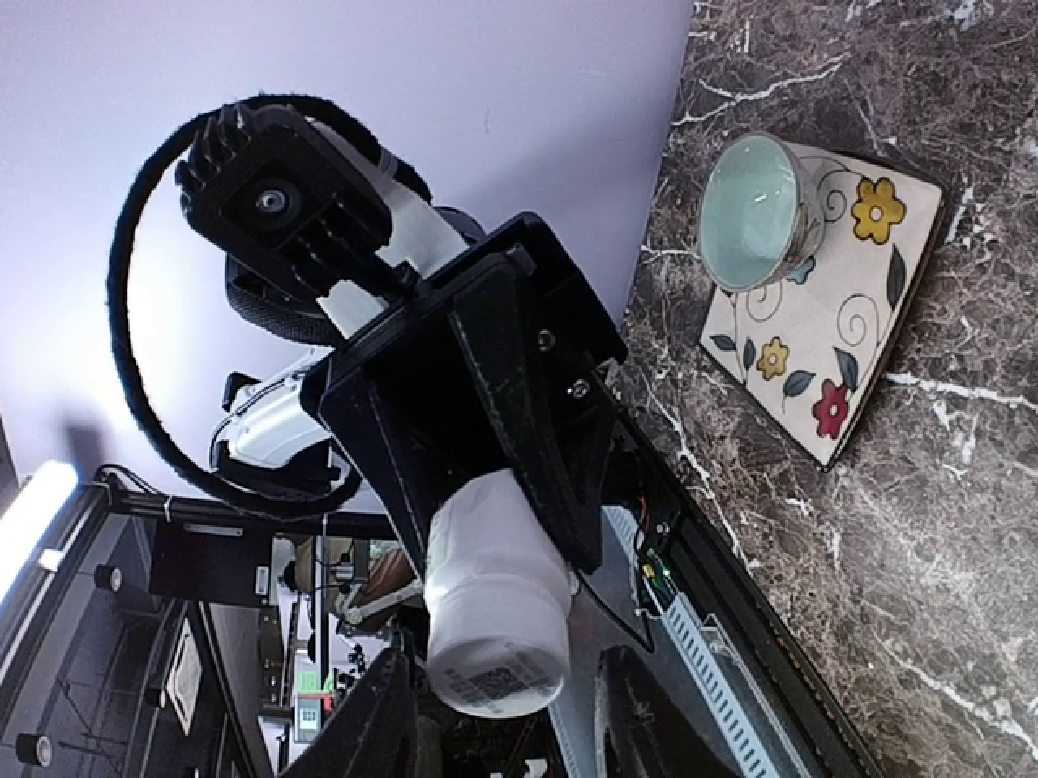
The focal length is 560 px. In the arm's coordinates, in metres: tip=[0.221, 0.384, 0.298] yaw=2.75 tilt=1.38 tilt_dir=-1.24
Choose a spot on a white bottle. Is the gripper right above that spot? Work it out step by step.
White bottle: at (495, 568)
Where the gripper would land: (505, 672)
Gap right in the image ≈ 0.003 m
Gap up in the image ≈ 0.020 m
Image right, in the arm's axes = (cos(yaw), sin(yaw)) = (cos(2.75), sin(2.75)) = (-0.924, 0.382)
Image up, in the arm's axes = (-sin(yaw), cos(yaw)) = (-0.382, -0.924)
Move = gap right * image right + gap up * image up = 0.003 * (-0.924, 0.382) + 0.020 * (-0.382, -0.924) = (-0.010, -0.017) m
Target = tip + move = (0.221, 0.384) + (-0.010, -0.017) = (0.211, 0.367) m
Distance to move = sqrt((-0.010)^2 + (-0.017)^2) = 0.01972 m
Lined up (within 0.02 m)? 0.01972 < 0.02, so yes
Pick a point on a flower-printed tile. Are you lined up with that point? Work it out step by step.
Flower-printed tile: at (805, 341)
Where the gripper would land: (505, 672)
Gap right in the image ≈ -0.156 m (measured in the arm's xy plane; from this camera angle, the point appears right of the landing spot)
Gap up in the image ≈ 0.187 m
Image right, in the arm's axes = (cos(yaw), sin(yaw)) = (cos(2.75), sin(2.75)) = (-0.924, 0.382)
Image up, in the arm's axes = (-sin(yaw), cos(yaw)) = (-0.382, -0.924)
Move = gap right * image right + gap up * image up = -0.156 * (-0.924, 0.382) + 0.187 * (-0.382, -0.924) = (0.073, -0.232) m
Target = tip + move = (0.221, 0.384) + (0.073, -0.232) = (0.294, 0.152) m
Distance to move = sqrt(0.073^2 + (-0.232)^2) = 0.243 m
Lined up (within 0.02 m)? 0.243 >= 0.02, so no
